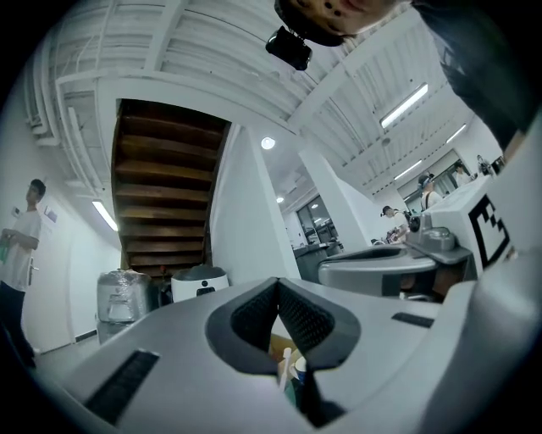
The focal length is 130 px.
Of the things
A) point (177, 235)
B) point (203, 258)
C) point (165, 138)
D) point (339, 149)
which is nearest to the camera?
point (165, 138)

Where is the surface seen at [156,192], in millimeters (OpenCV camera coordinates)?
(-1239, -253, 1076)

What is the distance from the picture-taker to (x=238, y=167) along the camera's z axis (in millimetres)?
1104

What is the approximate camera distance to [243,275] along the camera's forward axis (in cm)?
102.7

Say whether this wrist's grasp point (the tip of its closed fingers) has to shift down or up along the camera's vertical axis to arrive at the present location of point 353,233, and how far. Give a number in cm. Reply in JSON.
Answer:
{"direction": "down", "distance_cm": 10.2}

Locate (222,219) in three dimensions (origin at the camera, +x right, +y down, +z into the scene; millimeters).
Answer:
(-588, 37, 1425)

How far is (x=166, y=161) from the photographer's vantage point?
3.589ft

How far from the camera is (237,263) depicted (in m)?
1.109

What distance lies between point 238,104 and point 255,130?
334 millimetres

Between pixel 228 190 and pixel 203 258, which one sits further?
pixel 203 258

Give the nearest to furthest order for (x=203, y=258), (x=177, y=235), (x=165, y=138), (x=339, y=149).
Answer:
(x=165, y=138) < (x=177, y=235) < (x=203, y=258) < (x=339, y=149)

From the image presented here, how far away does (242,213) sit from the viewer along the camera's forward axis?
3.323 feet

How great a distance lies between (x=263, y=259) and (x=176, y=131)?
1459 mm

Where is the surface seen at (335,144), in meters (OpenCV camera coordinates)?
(1.137, -1.318, 2.034)

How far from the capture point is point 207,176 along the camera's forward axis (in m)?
1.380

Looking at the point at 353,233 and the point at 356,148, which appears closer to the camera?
the point at 353,233

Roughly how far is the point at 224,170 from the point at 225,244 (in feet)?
2.786

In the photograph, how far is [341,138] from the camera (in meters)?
1.949

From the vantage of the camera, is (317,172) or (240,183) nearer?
(240,183)

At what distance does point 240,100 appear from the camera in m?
1.040

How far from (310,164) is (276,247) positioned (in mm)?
1172

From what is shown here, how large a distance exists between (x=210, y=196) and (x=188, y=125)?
840 millimetres

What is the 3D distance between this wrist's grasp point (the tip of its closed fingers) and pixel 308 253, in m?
0.928

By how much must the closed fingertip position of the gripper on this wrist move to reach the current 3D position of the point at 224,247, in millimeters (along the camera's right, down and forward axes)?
(-549, 286, 1257)

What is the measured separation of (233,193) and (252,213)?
420mm

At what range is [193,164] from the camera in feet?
4.192

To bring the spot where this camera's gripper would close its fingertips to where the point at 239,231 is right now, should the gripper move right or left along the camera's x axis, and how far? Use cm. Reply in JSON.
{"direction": "left", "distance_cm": 29.7}
